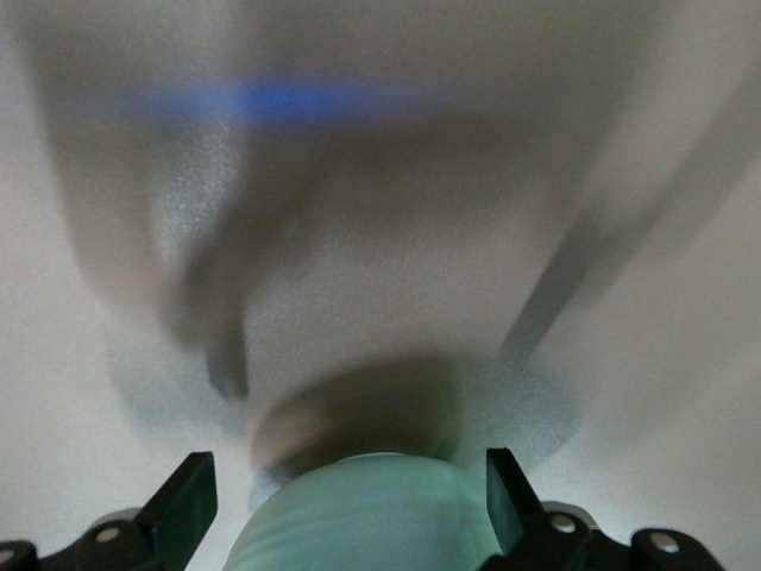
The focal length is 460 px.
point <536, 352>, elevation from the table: 0 in
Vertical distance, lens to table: 4 in
